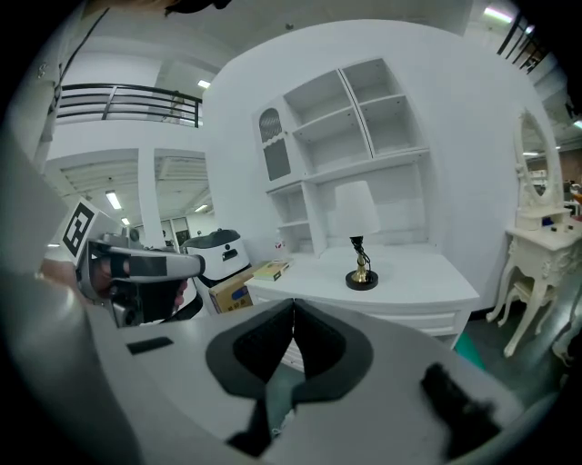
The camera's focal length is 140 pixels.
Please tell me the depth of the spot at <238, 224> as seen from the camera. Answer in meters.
approximately 1.615 m

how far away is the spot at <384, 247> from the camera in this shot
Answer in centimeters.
approximately 79.0 cm

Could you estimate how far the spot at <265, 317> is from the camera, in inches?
approximately 3.0 in

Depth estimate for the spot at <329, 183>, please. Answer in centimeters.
approximately 96.8 cm

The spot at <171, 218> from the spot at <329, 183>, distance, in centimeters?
approximately 654.2 cm

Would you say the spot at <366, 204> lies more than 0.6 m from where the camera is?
no

